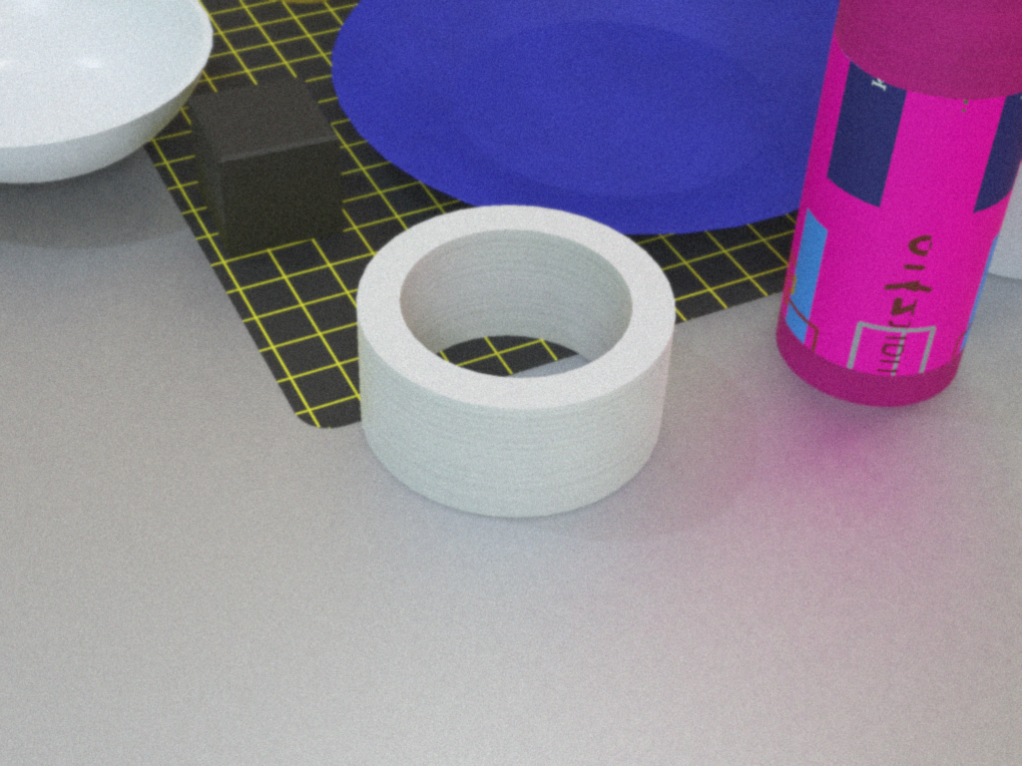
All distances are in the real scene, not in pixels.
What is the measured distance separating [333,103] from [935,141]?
11.57 inches

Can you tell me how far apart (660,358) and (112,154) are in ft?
0.793

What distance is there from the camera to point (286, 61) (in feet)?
2.336

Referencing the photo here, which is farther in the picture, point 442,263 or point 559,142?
point 559,142

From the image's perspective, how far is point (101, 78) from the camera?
0.687 m

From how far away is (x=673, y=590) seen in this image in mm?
493

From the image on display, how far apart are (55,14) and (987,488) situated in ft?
1.435

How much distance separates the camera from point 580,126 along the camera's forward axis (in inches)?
26.55

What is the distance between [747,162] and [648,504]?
199mm

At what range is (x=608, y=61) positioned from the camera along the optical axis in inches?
28.11

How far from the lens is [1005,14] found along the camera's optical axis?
1.503 feet

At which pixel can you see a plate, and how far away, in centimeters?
[594,103], 68.8 centimeters

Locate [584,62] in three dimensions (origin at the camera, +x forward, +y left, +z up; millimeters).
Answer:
(713, -33, 144)

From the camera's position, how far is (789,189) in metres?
0.624

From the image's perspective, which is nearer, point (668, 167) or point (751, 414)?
point (751, 414)

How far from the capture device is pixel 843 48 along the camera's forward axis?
0.490m

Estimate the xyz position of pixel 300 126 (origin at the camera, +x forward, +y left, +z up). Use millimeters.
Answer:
(593, 78, 96)

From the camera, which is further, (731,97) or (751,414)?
(731,97)
